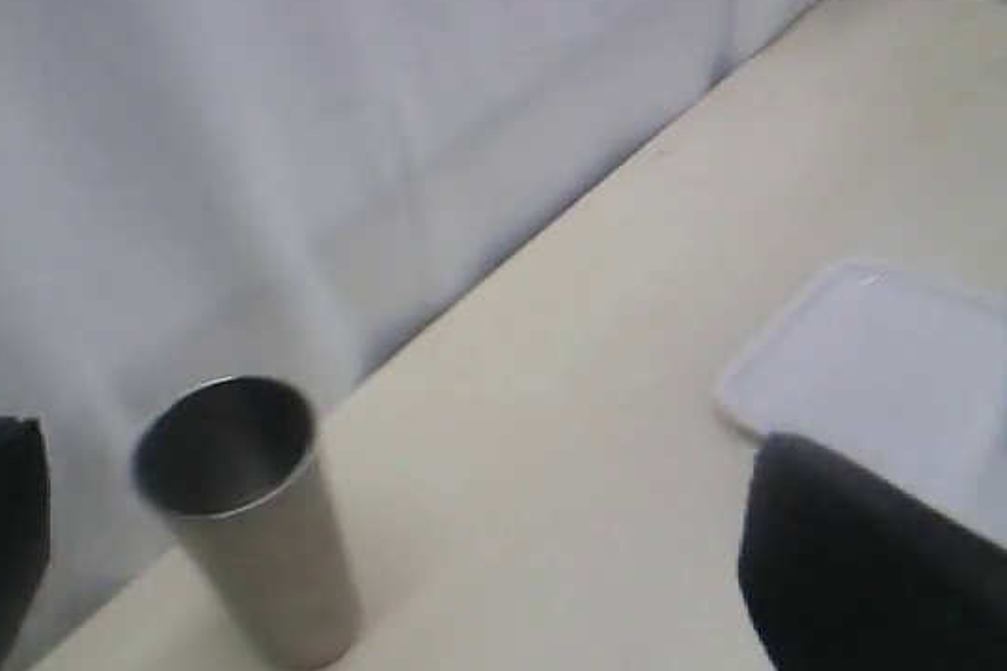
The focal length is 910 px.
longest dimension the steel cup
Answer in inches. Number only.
6.0

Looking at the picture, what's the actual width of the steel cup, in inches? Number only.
2.7

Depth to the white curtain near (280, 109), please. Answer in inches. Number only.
20.9

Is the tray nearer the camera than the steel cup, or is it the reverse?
steel cup

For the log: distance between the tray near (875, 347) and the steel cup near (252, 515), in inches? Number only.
16.5

